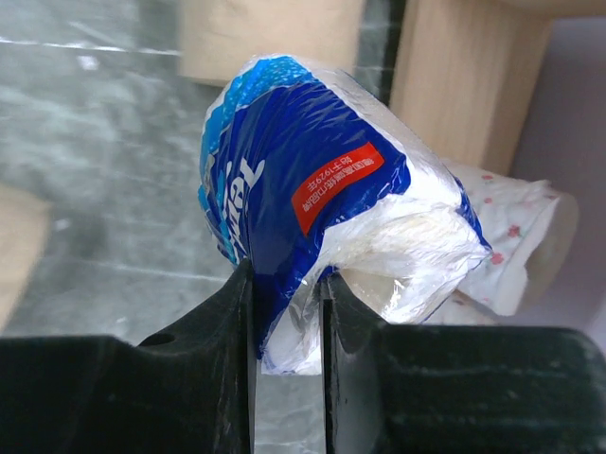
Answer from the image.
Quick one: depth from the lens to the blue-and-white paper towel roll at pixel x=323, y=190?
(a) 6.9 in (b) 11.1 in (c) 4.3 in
(c)

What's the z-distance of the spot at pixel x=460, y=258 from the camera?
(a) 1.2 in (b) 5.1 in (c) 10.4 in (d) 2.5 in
(b)

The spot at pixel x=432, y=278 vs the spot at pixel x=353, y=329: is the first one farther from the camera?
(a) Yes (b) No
(a)

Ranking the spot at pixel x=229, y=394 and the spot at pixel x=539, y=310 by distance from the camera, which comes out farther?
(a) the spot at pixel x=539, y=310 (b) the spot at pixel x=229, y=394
(a)

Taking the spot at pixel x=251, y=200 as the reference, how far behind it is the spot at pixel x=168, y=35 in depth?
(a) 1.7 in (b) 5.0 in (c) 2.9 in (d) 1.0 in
(b)

